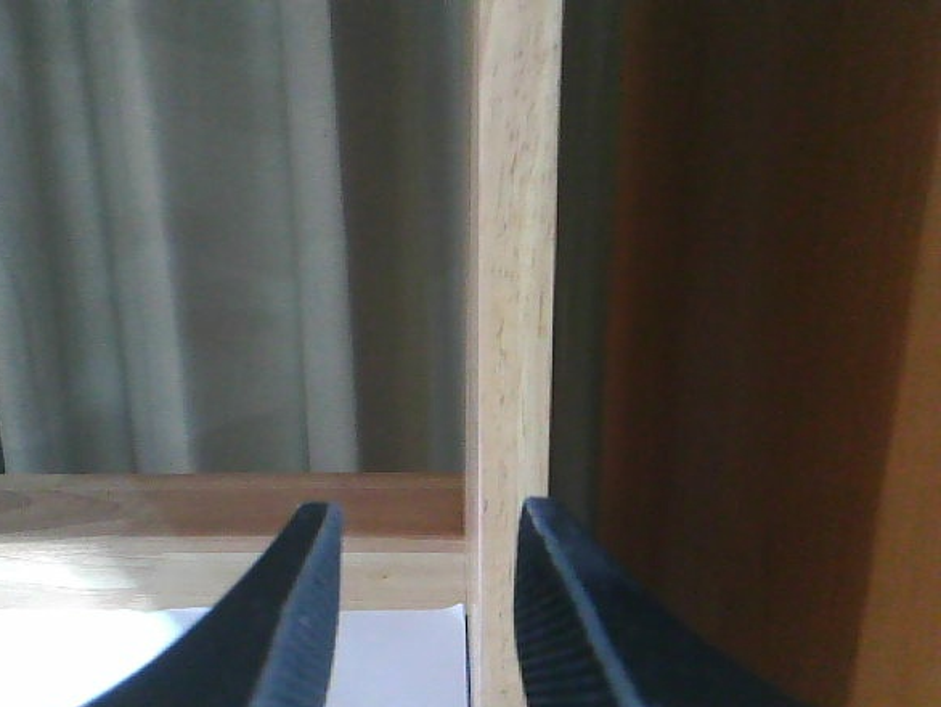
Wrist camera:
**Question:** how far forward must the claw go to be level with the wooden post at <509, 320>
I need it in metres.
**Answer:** 0.045 m

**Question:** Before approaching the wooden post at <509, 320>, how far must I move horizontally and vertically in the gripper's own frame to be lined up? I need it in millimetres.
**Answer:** right: 17 mm, up: 23 mm

